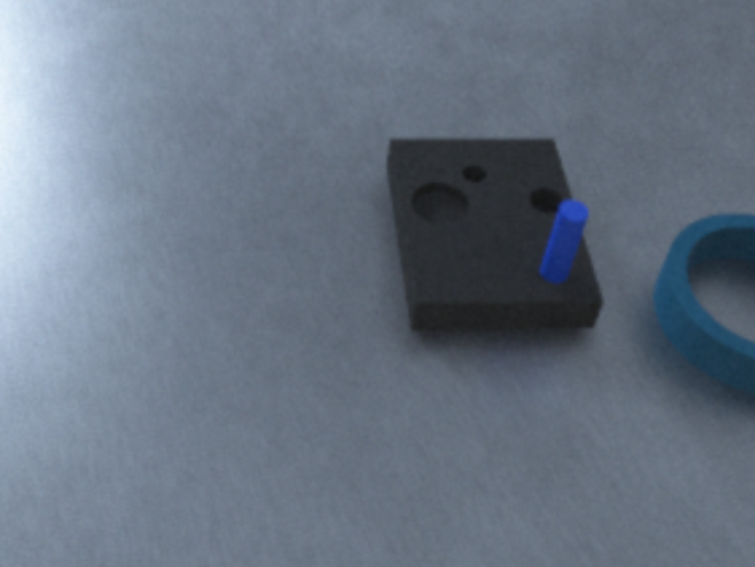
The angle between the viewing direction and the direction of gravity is 40°.
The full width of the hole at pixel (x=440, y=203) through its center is 3 cm.
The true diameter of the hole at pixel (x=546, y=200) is 2 cm.
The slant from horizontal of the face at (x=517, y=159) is 0°.
